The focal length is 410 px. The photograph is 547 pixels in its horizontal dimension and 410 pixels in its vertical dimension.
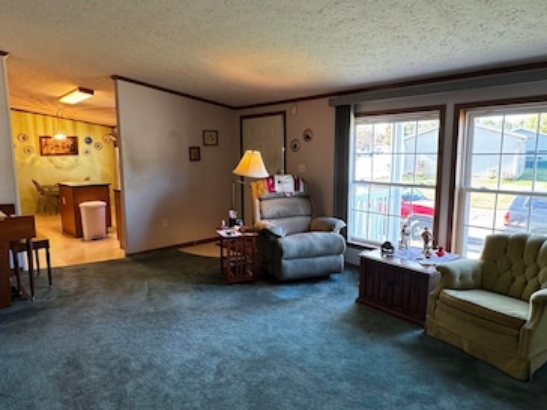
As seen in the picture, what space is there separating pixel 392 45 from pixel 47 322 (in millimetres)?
3781

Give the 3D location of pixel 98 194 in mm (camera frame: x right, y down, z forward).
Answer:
(-3247, -193, 7258)

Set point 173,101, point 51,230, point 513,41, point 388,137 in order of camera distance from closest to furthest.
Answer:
point 513,41
point 388,137
point 173,101
point 51,230

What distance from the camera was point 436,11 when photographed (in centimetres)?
274

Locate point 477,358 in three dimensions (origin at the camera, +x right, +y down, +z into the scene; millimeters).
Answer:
(1417, 1080, 2977)

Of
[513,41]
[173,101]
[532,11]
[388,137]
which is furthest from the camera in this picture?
[173,101]

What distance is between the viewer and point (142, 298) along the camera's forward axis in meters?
4.08

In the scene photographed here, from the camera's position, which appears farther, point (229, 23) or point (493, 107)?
point (493, 107)

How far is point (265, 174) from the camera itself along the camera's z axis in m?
4.89

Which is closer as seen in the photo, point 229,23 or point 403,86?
point 229,23

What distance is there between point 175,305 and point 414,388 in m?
2.25

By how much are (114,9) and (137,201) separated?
3.13m

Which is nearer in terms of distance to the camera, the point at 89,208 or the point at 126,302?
the point at 126,302

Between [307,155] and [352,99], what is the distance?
110 centimetres

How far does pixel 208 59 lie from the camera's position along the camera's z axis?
4.21 metres

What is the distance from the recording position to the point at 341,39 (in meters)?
3.36

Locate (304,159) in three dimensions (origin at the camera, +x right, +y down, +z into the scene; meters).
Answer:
(0.41, -0.64, 5.80)

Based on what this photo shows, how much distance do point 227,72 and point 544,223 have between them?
11.4ft

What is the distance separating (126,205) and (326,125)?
299 cm

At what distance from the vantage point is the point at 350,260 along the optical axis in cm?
541

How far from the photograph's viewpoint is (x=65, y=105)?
756cm

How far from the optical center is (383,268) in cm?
380

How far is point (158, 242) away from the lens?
613cm
